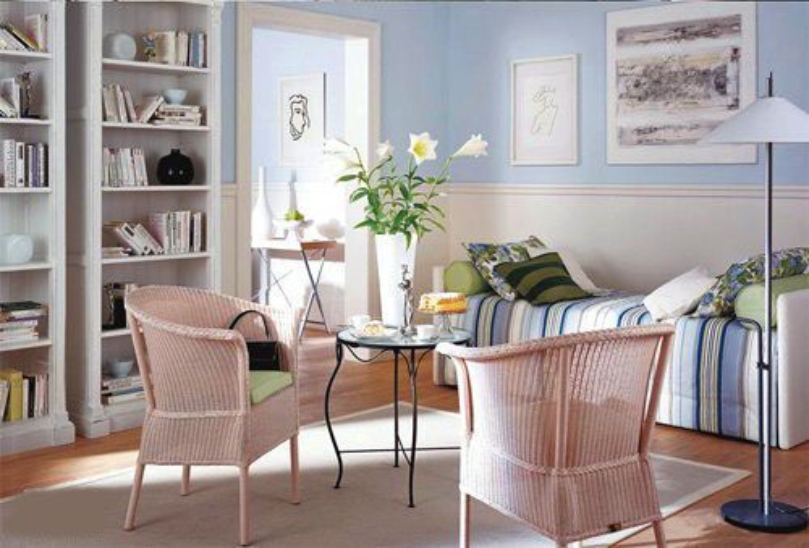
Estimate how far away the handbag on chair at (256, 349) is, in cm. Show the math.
Opposite edges: (242, 311), (272, 371)
Real span ≈ 24.6 cm
Apparent span = √((272 − 242)² + (371 − 311)²) = 67 px
Focal length ≈ 1060 px
Depth = focal length × real span ÷ apparent span = 1060 × 24.6 ÷ 67 = 389.2 cm
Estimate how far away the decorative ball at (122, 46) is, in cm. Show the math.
Opposite edges: (103, 46), (137, 46)
Real span ≈ 15.9 cm
Apparent span = 137 − 103 = 34 px
Depth = focal length × real span ÷ apparent span = 1060 × 15.9 ÷ 34 = 495.7 cm
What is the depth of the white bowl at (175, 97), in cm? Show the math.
Opposite edges: (163, 94), (187, 94)
Real span ≈ 11.9 cm
Apparent span = 187 − 163 = 24 px
Depth = focal length × real span ÷ apparent span = 1060 × 11.9 ÷ 24 = 525.6 cm
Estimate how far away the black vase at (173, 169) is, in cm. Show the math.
Opposite edges: (155, 167), (194, 167)
Real span ≈ 19.2 cm
Apparent span = 194 − 155 = 39 px
Depth = focal length × real span ÷ apparent span = 1060 × 19.2 ÷ 39 = 521.8 cm
